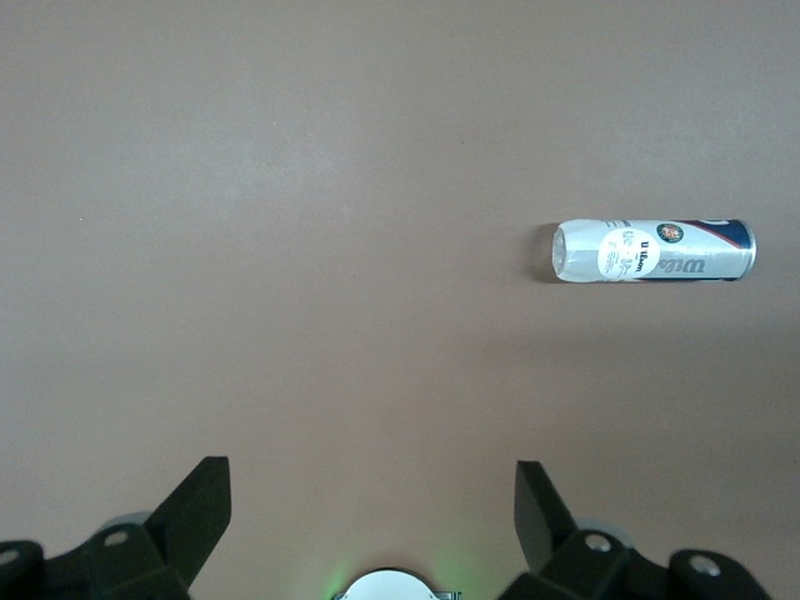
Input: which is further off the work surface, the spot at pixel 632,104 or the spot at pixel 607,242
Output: The spot at pixel 607,242
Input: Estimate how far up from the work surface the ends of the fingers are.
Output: 48.0 cm
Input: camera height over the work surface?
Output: 62.8 cm
